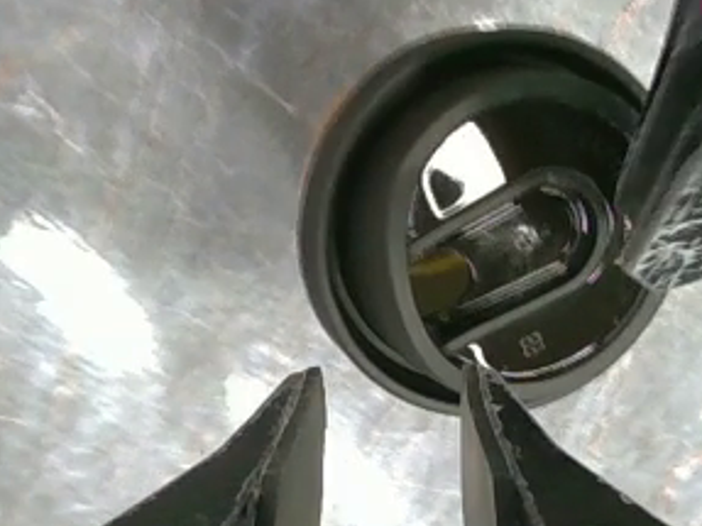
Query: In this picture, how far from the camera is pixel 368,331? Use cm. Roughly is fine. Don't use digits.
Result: Twenty centimetres
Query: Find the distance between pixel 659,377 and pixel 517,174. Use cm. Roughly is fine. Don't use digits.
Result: Seventeen centimetres
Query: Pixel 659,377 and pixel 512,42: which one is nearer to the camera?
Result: Pixel 512,42
